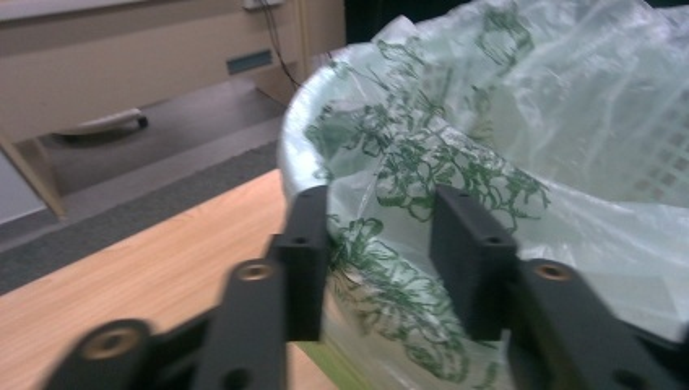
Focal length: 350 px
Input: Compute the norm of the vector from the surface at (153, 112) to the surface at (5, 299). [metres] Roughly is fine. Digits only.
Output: 1.78
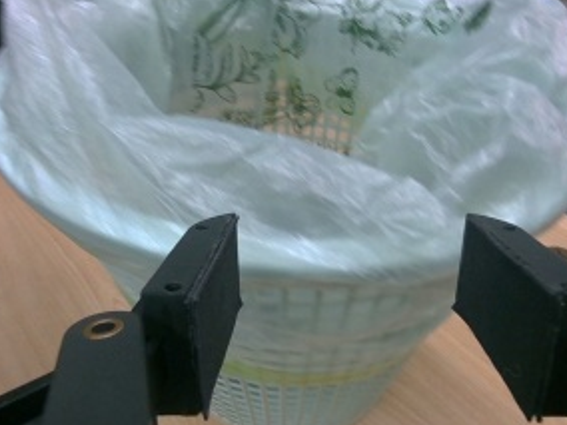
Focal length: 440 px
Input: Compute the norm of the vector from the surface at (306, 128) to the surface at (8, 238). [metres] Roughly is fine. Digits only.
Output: 0.37
